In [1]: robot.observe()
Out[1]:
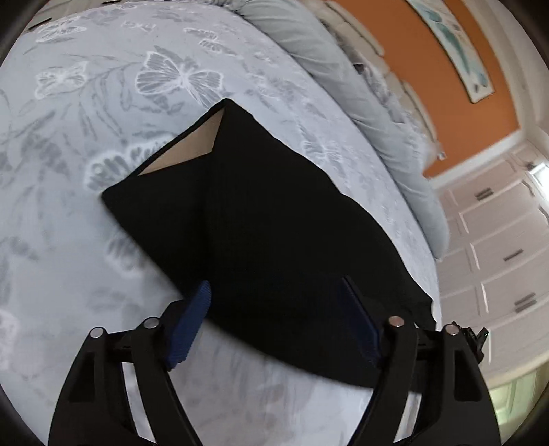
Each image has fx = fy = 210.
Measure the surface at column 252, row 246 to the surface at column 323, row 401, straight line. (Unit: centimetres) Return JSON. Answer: {"answer_cm": 18.4}
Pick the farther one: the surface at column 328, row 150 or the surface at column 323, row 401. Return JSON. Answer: {"answer": "surface at column 328, row 150"}
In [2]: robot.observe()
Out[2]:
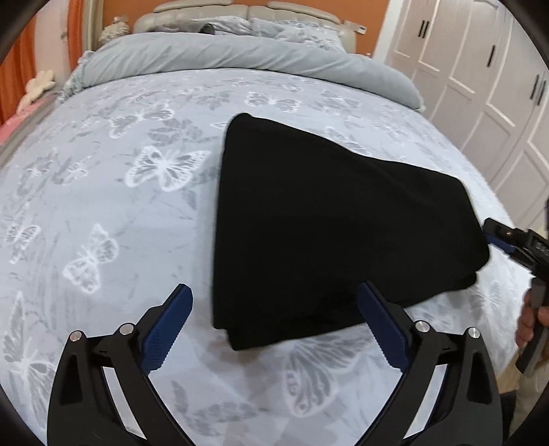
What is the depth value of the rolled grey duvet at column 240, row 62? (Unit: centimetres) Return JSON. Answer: {"answer_cm": 63.7}
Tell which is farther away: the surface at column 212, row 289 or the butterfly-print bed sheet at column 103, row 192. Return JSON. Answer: {"answer": "butterfly-print bed sheet at column 103, row 192"}
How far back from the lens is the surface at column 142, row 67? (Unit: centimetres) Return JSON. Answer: {"answer_cm": 56.3}
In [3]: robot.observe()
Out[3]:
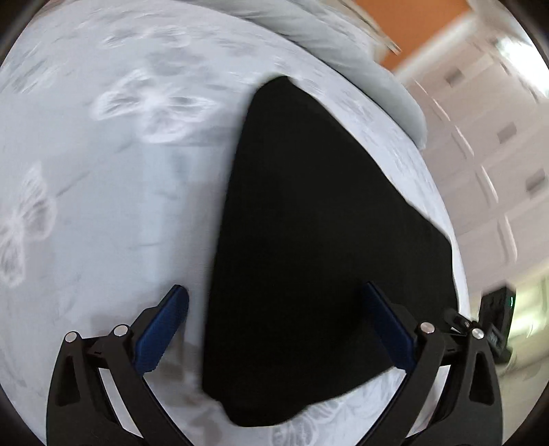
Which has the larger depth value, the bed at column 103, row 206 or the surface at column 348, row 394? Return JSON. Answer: {"answer": "surface at column 348, row 394"}
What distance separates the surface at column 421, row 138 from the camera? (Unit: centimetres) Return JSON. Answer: {"answer_cm": 81.4}
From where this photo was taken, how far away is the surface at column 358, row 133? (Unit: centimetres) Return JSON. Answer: {"answer_cm": 36.7}
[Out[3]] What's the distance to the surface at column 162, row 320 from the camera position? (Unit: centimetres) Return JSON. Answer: {"answer_cm": 7.8}
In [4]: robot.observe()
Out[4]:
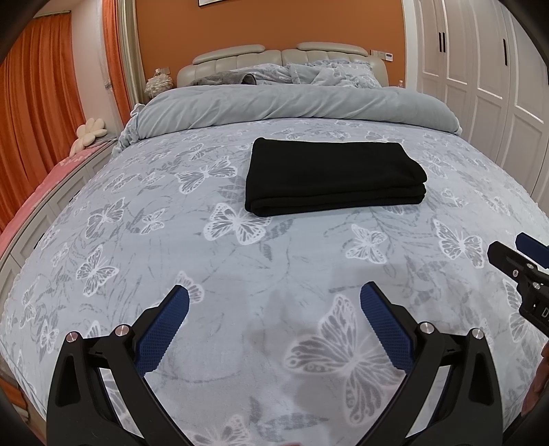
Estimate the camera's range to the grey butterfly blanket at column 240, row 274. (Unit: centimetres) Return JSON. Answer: {"answer_cm": 25.5}
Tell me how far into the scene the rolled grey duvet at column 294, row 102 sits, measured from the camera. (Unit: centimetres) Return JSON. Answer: {"answer_cm": 78.5}
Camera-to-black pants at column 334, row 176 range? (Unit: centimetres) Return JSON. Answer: {"answer_cm": 33.8}
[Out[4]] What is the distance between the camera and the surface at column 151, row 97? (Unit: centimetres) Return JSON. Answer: {"answer_cm": 154.0}
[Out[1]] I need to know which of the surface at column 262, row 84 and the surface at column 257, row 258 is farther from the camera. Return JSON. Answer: {"answer": "surface at column 262, row 84"}
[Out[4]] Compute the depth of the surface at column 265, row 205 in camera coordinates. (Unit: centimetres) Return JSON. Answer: {"answer_cm": 32.2}
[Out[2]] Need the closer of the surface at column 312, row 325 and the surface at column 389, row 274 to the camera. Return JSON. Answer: {"answer": "surface at column 312, row 325"}
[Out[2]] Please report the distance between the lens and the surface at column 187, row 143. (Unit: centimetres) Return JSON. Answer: {"answer_cm": 28.5}
